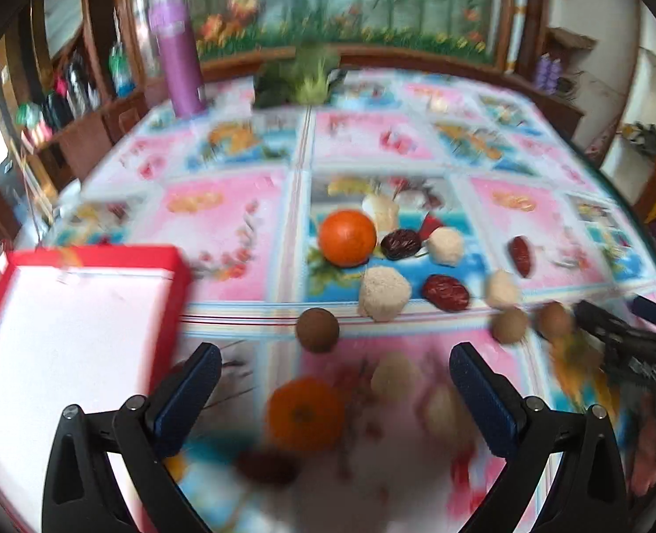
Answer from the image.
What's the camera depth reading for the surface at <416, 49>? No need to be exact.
890 mm
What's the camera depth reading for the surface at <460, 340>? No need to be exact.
132 mm
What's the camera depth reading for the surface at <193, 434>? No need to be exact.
104 mm
